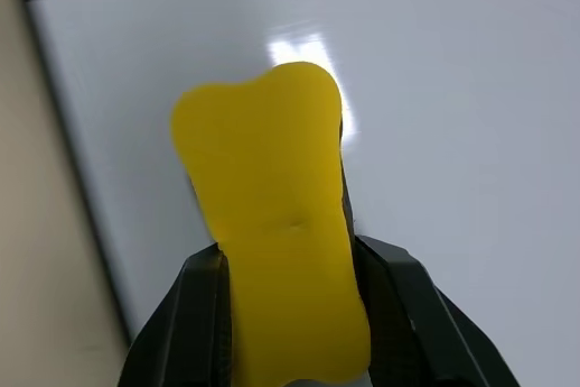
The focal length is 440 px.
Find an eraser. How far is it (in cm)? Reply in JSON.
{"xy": [277, 245], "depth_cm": 8.5}
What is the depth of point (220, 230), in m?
0.088
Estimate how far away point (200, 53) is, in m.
0.110
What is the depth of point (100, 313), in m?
0.103
